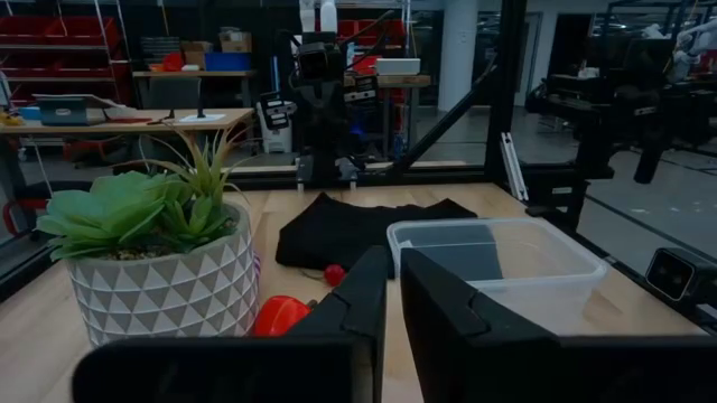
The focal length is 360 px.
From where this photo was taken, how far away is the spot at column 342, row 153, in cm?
It's about 75.7 centimetres away.
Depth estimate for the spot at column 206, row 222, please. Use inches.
10.9 inches.
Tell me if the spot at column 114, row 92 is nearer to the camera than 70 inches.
no
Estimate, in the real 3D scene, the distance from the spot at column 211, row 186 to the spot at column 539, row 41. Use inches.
Straight line: 206.6 inches.
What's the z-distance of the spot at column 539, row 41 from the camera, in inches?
Estimated at 178.0 inches.
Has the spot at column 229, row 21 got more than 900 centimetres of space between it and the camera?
no
